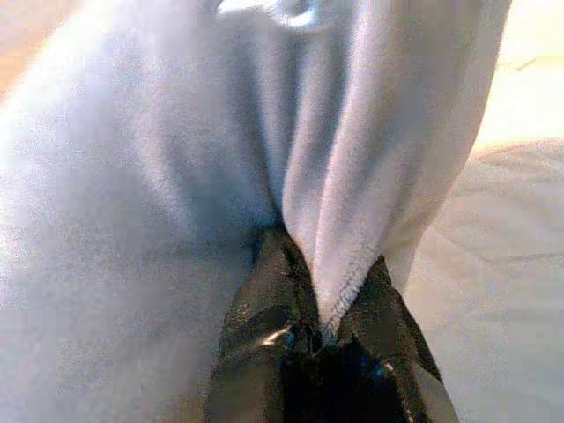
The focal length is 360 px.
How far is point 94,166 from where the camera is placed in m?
0.09

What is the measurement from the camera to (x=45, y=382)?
0.07 metres

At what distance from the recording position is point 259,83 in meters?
0.07

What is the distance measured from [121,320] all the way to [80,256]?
0.057ft

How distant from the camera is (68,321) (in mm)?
74

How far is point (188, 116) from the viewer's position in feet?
0.27

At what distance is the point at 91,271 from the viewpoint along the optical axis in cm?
7.9

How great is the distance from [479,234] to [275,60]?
0.26m

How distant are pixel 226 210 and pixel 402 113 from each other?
0.148 ft

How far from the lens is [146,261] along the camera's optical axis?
0.276 ft

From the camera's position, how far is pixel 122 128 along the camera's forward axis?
8.7cm

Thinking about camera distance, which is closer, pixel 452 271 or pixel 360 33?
pixel 360 33

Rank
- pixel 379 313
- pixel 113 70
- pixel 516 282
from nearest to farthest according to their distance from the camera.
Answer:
pixel 379 313 → pixel 113 70 → pixel 516 282

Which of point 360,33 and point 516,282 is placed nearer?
point 360,33

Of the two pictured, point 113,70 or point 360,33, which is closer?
point 360,33

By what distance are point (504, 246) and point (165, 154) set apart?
0.26 metres

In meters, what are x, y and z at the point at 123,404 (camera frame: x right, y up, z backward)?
(-0.031, -0.038, -0.070)

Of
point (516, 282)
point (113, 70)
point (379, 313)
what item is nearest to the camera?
point (379, 313)

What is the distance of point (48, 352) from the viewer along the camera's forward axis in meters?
0.07

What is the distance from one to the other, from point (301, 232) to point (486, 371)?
0.652ft

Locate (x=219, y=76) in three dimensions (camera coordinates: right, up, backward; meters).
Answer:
(-0.014, 0.029, -0.077)

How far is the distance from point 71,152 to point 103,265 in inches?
1.19

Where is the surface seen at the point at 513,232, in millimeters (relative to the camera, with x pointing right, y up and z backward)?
(169, -18, -261)
